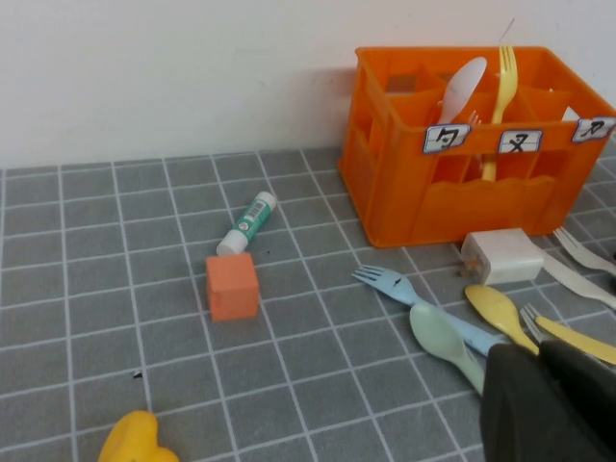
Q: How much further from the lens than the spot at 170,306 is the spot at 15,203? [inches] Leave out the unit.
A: 3
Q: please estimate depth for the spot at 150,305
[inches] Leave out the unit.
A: 19
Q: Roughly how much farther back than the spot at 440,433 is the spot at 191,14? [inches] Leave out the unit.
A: 5
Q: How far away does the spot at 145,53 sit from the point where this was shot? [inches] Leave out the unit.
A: 22
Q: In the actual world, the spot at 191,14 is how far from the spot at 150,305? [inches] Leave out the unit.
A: 10
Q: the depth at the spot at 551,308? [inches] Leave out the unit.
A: 20
